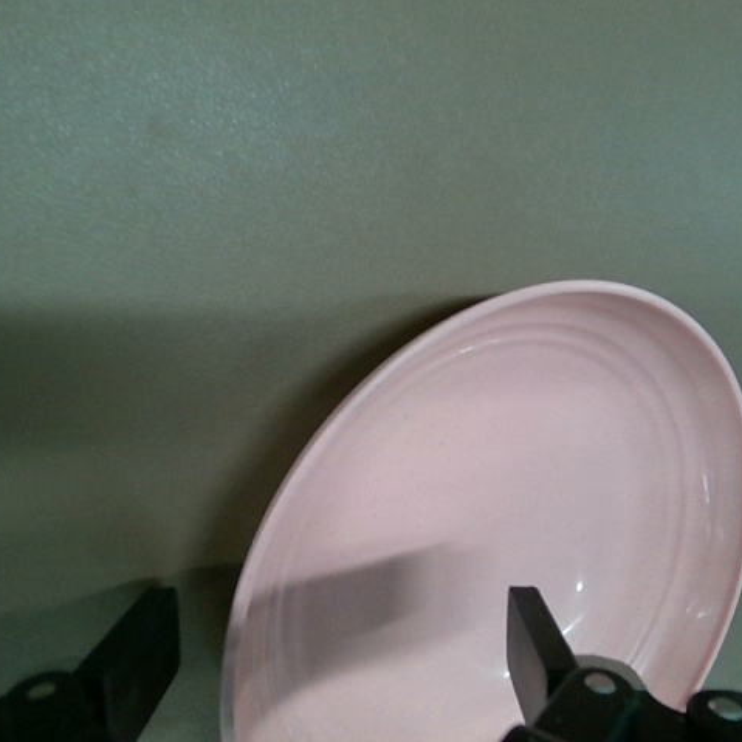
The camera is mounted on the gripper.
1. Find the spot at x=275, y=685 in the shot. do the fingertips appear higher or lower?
higher
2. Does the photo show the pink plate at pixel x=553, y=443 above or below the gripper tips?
above
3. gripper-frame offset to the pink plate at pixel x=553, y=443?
2.6 inches right, then 1.5 inches up, then 1.4 inches forward
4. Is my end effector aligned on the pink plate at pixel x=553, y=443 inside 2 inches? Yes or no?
no
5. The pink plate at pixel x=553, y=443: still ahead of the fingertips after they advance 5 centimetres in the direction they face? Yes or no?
no
